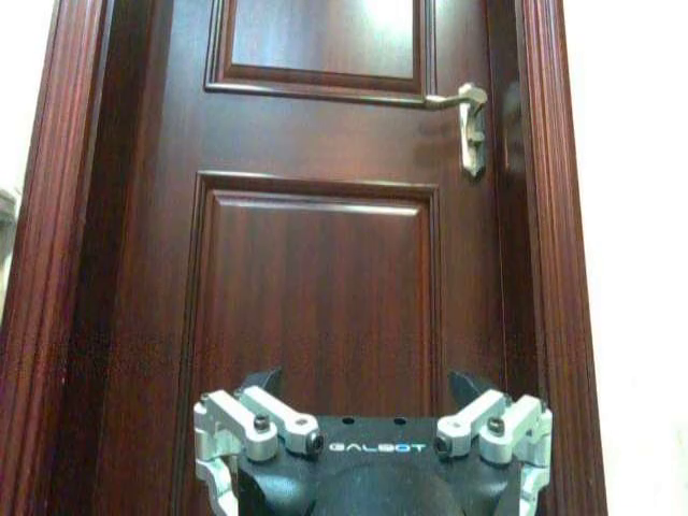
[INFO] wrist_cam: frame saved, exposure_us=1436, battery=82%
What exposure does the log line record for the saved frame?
The log line records an exposure of 1436 microseconds.
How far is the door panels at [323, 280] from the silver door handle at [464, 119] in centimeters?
36.4
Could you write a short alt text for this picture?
A robot gripper points towards a closed, dark reddish-brown door with a metal lever handle.
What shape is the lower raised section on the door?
An upright rectangle
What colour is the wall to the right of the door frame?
The wall is white.
